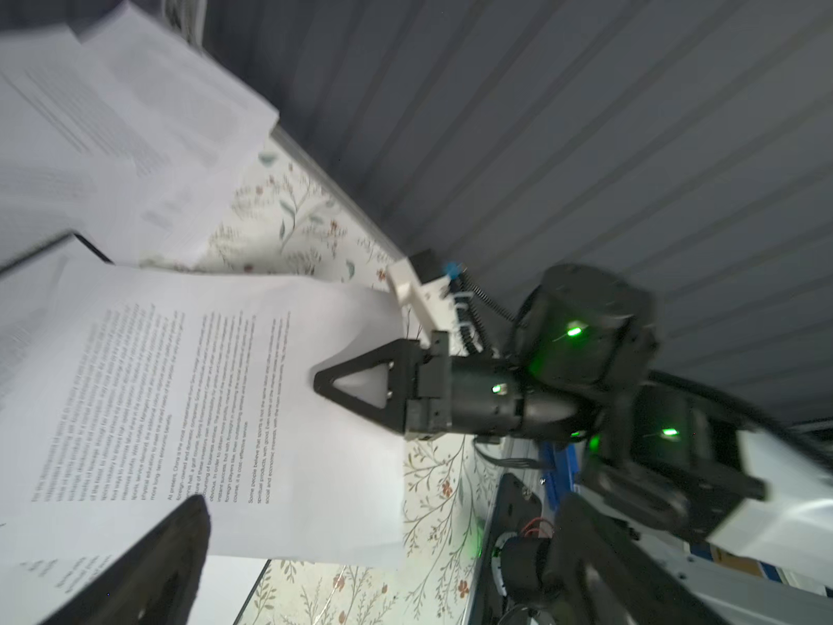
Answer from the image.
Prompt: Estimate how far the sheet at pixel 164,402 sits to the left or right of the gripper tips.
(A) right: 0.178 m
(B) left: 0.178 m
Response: B

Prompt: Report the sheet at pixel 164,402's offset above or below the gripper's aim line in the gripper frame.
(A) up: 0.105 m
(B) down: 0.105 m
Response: B

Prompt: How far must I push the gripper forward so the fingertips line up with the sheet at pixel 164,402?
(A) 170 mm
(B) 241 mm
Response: A

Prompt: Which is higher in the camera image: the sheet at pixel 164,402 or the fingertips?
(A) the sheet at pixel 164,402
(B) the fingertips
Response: A

